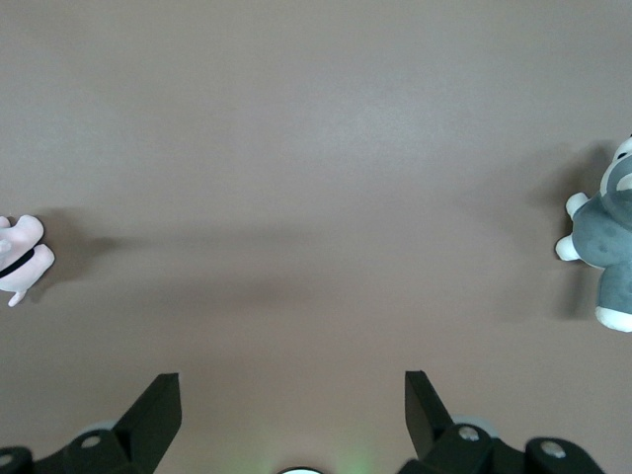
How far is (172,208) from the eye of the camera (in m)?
0.622

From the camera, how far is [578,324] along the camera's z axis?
648mm

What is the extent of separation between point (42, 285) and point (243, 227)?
1.188ft

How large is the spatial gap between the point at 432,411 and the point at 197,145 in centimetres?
57.2

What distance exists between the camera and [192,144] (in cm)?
60.3

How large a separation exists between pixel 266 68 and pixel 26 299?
0.562 meters

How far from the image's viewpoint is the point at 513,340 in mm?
654

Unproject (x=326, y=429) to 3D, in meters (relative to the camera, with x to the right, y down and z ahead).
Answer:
(0.014, 0.345, 0.688)

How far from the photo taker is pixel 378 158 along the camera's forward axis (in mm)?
604

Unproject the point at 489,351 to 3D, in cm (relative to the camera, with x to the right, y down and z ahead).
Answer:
(29.6, 19.5, 65.8)

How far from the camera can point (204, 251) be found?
0.633m

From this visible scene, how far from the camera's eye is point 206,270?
63.9cm

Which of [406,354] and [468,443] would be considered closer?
[468,443]

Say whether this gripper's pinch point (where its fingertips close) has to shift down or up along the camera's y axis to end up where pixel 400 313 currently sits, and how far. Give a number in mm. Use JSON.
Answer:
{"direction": "down", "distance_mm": 68}

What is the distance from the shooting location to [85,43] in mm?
579

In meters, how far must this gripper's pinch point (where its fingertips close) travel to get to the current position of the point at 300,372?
0.535

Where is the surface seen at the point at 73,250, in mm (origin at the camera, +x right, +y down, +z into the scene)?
(-410, 20, 635)

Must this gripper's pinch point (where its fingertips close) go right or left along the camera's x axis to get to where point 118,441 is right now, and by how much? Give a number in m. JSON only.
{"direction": "left", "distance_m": 0.046}

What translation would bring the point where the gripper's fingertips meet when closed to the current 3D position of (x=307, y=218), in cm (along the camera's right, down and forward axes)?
(-0.7, -9.2, 45.8)

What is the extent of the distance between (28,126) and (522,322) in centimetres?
87.3

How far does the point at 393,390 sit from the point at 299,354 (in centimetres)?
17.9

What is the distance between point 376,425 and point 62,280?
0.603m

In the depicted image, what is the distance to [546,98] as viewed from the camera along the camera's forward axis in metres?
0.585

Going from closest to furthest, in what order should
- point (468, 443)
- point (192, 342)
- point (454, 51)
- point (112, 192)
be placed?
point (468, 443), point (454, 51), point (112, 192), point (192, 342)

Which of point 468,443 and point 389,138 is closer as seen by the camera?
point 468,443

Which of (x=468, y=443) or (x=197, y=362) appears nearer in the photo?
(x=468, y=443)

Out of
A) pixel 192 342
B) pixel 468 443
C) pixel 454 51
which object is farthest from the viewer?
pixel 192 342
